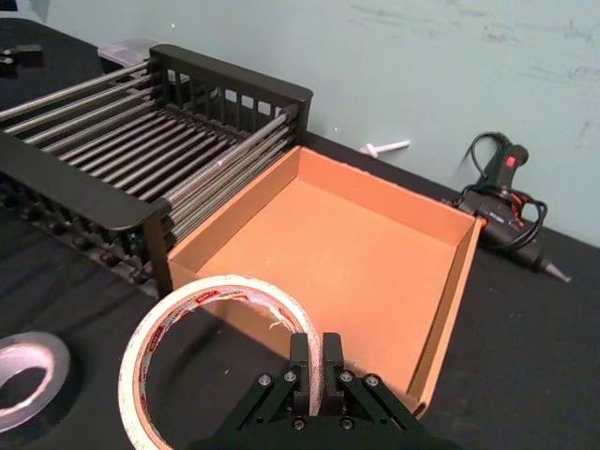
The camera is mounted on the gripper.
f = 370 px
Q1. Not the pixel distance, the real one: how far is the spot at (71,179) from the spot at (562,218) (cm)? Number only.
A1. 47.6

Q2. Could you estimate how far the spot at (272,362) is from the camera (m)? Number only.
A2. 0.260

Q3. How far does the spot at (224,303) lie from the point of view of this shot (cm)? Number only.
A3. 26.3

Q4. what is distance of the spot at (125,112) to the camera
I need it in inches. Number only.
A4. 17.1

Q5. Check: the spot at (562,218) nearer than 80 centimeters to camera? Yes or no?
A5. Yes

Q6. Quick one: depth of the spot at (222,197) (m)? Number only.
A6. 0.320

